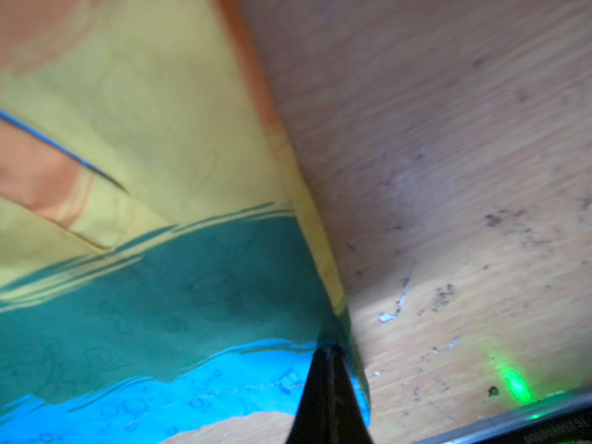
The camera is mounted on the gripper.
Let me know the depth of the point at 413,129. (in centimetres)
7.6
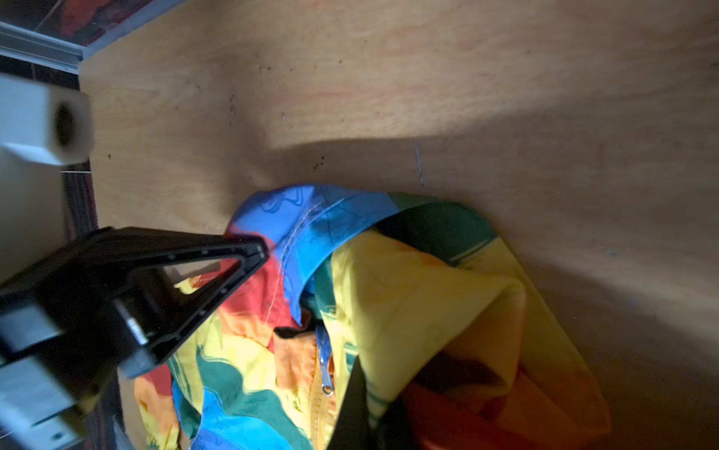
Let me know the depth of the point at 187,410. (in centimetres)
30.9
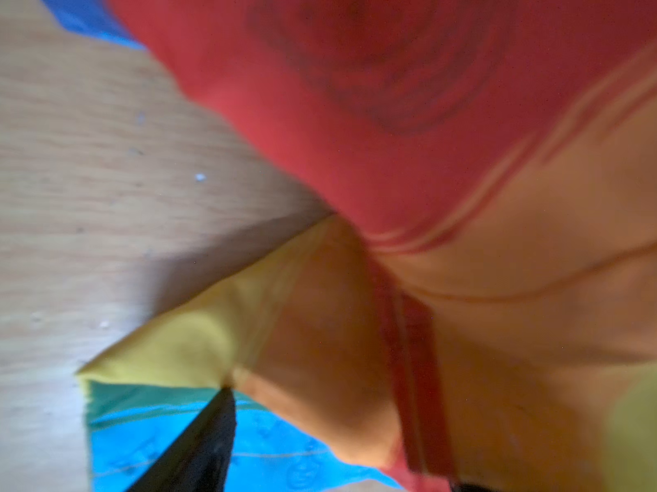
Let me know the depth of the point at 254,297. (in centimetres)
9.5
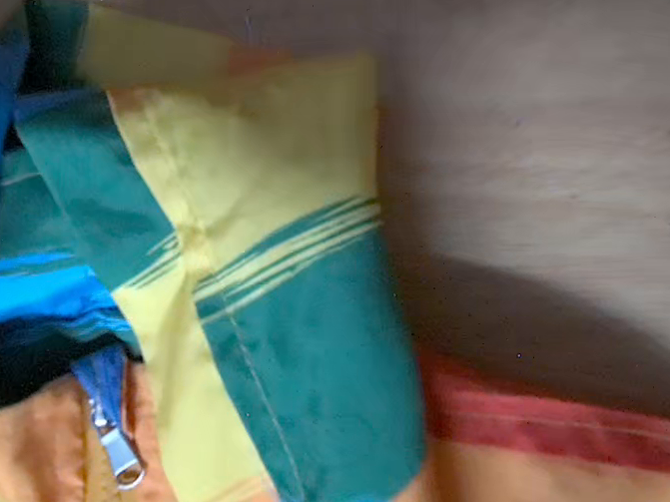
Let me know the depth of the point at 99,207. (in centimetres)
16.4
